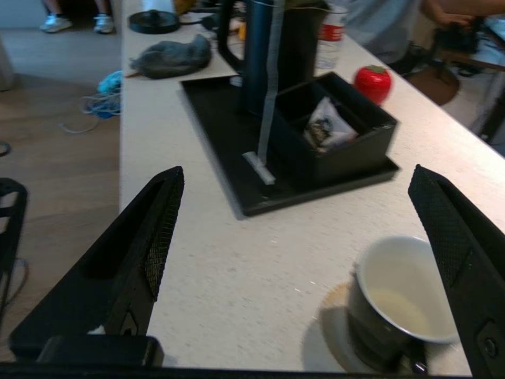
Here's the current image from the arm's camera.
1. How wide must the gripper open to fit around the black compartment box (inches)? Round it. Format: JSON
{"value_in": 8}
2. How far from the camera would you say the black compartment box is (inches)? Round it. Format: JSON
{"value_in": 18}
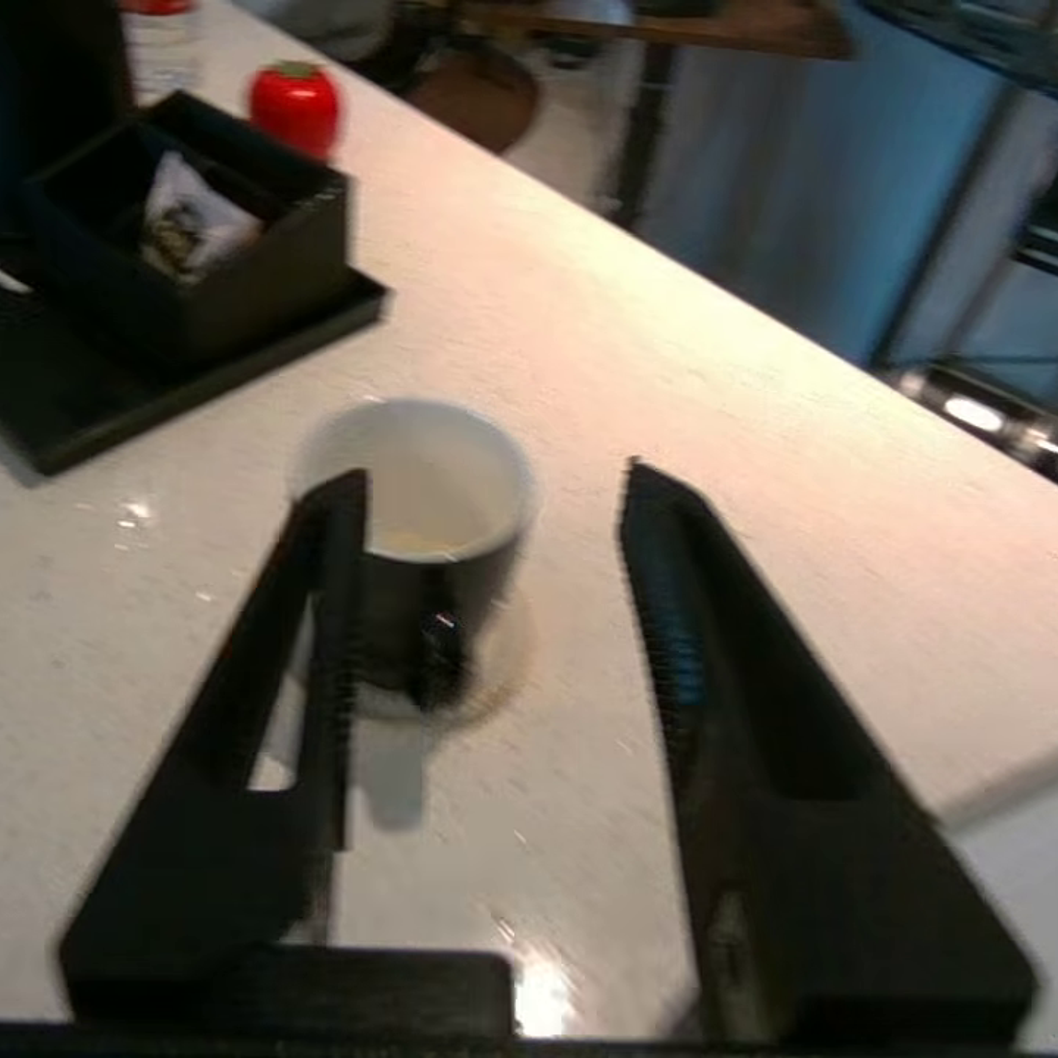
3. How wide must the gripper open to fit around the black tissue box at column 188, row 325 (inches)? Round it. Format: JSON
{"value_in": 7}
4. How far from the camera would you say the black tissue box at column 188, row 325 is (inches)? Round it. Format: JSON
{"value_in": 20}
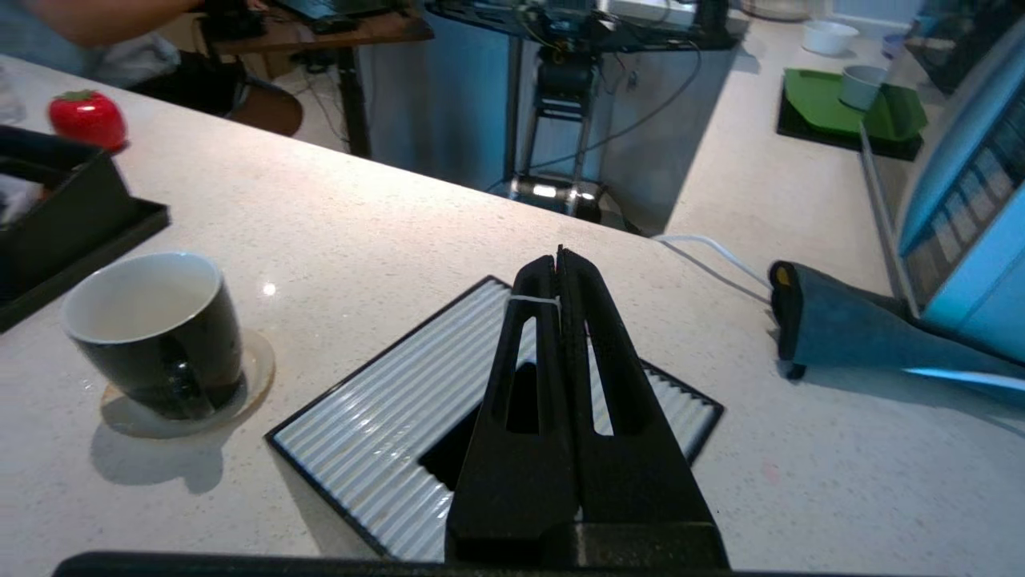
5. How far from the camera would you say the black cup is (inches)? Round it. Format: JSON
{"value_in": 14}
